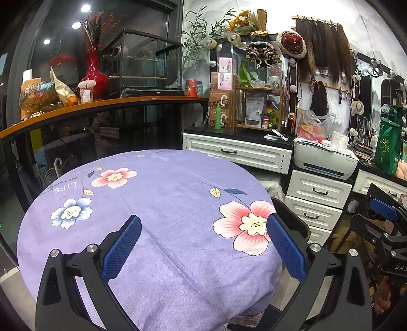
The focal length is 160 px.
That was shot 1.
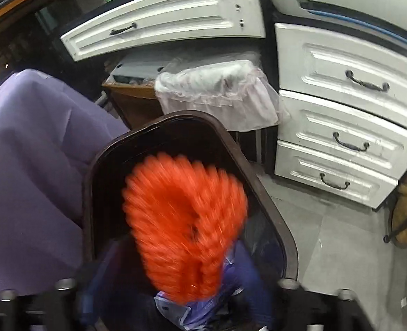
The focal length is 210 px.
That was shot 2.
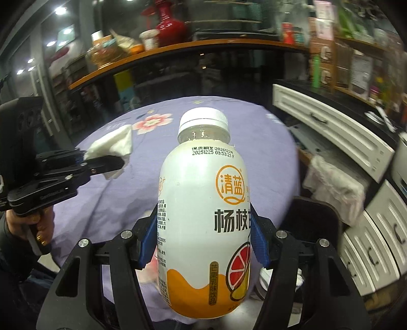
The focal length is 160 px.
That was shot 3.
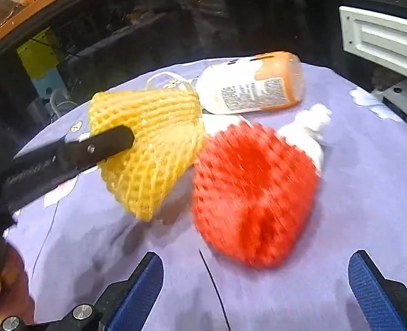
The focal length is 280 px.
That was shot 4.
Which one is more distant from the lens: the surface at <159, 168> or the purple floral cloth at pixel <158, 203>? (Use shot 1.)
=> The surface at <159, 168>
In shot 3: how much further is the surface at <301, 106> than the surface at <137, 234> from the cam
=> 23 inches
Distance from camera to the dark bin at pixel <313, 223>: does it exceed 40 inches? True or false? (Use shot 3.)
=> False
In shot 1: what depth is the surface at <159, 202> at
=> 14 inches
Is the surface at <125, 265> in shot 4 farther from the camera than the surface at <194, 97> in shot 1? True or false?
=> False
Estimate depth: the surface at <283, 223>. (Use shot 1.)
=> 4 inches
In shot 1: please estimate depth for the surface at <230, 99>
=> 45 inches
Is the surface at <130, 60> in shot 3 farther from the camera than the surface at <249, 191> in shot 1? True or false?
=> True
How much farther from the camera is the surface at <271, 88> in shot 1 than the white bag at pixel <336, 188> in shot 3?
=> 15 inches
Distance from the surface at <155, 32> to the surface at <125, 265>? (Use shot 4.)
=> 69 inches
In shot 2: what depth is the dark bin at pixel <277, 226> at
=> 7 inches
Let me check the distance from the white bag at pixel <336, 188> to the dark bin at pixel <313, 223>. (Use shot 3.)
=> 10 inches
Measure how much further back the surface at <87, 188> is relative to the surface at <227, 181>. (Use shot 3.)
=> 8 inches
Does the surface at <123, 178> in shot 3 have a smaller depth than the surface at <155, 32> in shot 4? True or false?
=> True
